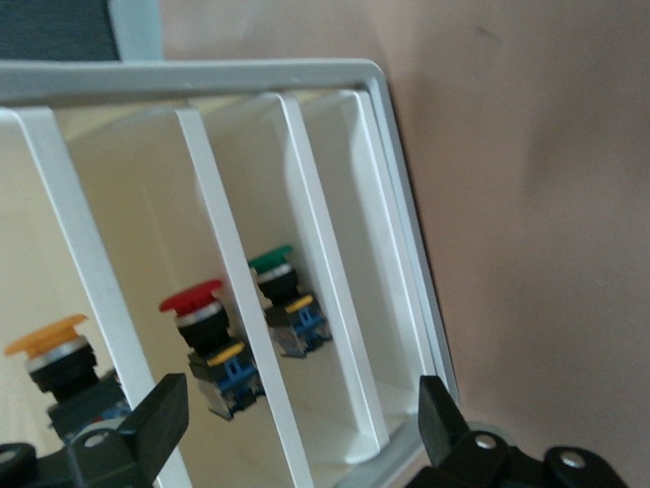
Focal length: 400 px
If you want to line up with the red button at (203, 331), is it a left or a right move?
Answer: left
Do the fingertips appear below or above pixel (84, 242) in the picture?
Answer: below
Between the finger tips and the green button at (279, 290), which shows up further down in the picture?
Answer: the finger tips
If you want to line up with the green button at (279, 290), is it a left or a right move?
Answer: left
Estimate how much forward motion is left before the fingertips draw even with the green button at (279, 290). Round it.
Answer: 5in
